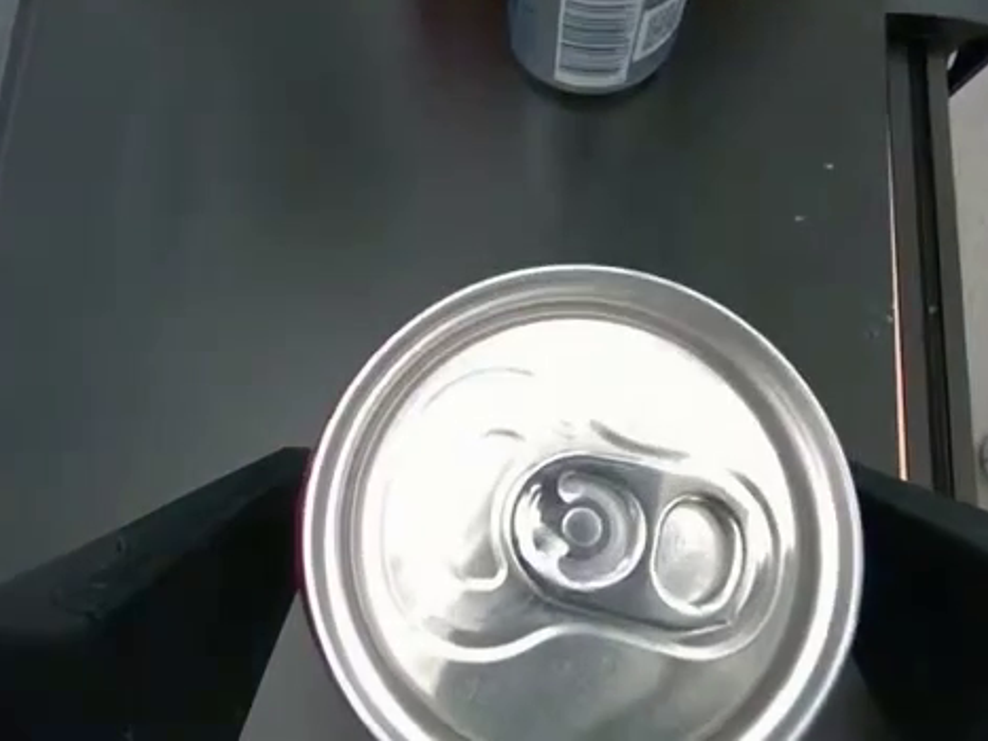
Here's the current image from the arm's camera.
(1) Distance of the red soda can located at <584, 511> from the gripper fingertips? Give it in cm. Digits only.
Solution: 4.6
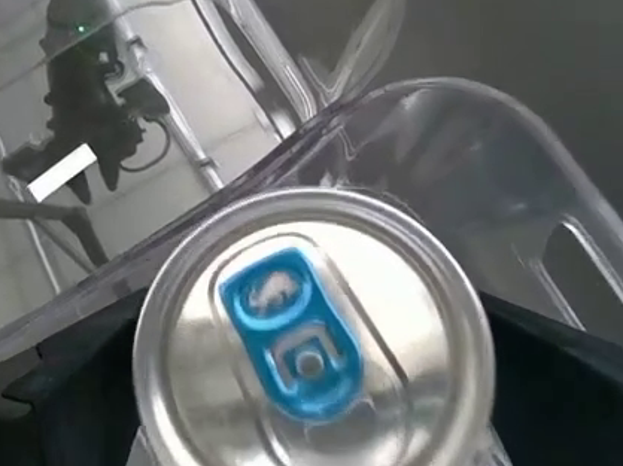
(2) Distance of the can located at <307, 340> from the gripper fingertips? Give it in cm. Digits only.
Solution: 3.2
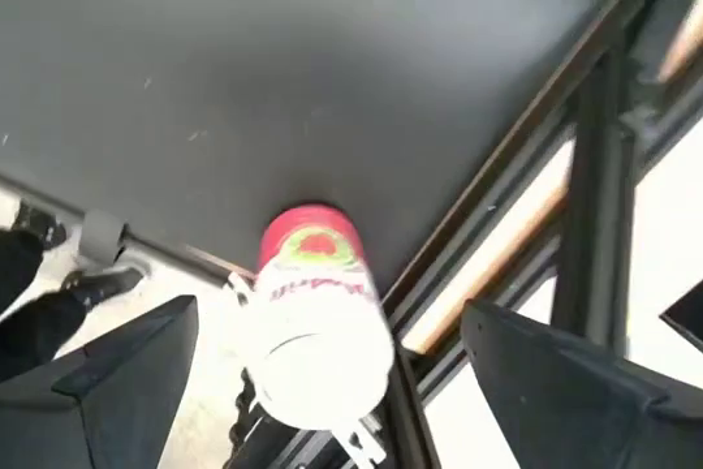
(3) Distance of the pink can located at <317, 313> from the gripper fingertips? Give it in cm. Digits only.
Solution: 6.4
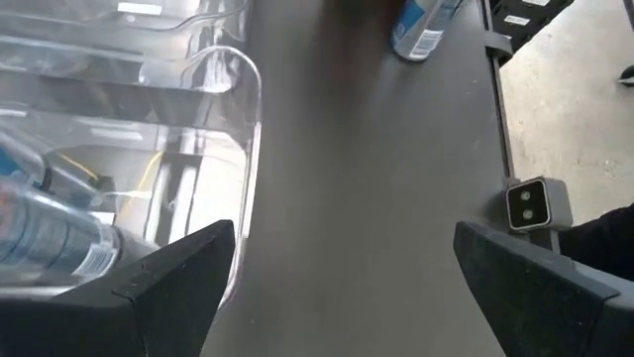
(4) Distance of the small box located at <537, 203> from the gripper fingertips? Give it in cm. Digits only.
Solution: 26.2
